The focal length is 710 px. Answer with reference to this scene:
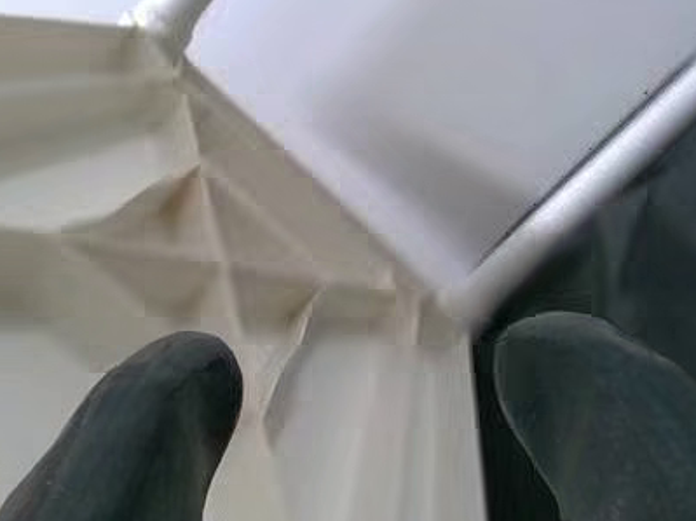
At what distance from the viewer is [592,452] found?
0.254 feet

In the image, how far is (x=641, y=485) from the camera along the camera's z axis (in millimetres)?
68

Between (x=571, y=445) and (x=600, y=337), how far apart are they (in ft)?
0.044

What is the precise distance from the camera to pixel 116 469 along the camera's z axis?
6.4 cm

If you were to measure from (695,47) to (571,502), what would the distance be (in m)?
0.614

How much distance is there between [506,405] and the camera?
0.330 feet

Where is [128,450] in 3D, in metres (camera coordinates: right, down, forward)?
(-0.022, 0.019, 0.067)

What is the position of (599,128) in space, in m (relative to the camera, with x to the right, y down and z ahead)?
(0.219, -0.116, 0.632)

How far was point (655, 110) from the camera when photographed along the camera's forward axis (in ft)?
1.862

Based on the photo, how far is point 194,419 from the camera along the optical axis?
8.1 centimetres

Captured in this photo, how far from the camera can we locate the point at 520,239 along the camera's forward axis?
561mm

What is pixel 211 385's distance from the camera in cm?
8.6

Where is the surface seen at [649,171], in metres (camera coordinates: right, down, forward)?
(0.226, -0.066, 0.542)

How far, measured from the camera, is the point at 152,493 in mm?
67
